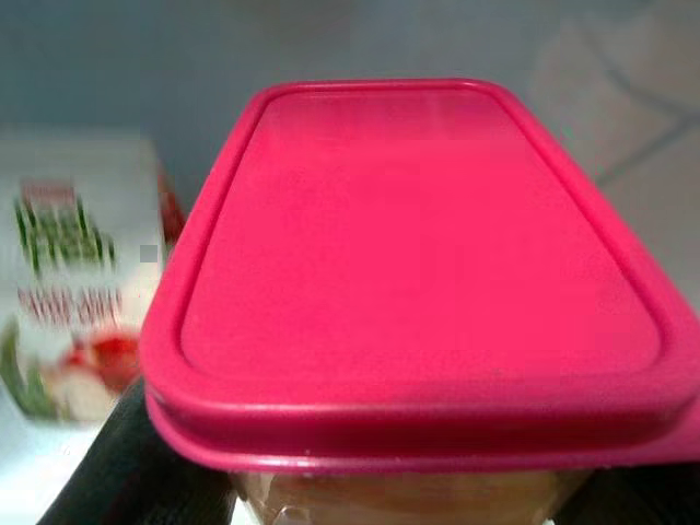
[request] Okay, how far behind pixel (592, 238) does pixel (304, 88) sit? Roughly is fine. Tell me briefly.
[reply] Depth difference is 37 mm.
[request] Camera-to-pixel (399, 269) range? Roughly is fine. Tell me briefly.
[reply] About 59 mm from the camera.
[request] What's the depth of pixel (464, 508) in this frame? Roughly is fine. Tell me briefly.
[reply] Depth: 60 mm.
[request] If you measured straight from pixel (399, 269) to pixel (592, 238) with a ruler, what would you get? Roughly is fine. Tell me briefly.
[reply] 27 mm or so.
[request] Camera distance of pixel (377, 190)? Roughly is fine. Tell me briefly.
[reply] 69 mm from the camera.
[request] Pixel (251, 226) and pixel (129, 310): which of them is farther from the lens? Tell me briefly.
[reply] Pixel (129, 310), I'd say.
